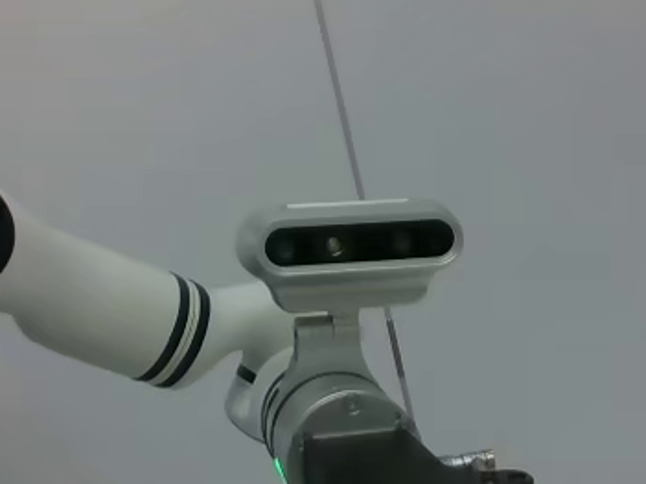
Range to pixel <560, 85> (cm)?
about 83.3 centimetres
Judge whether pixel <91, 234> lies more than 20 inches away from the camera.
yep
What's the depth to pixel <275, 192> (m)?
about 0.819 metres
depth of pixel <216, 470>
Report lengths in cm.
about 81.9 centimetres
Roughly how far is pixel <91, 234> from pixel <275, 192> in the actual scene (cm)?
about 13.4 centimetres
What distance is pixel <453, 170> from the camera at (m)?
about 0.830 metres
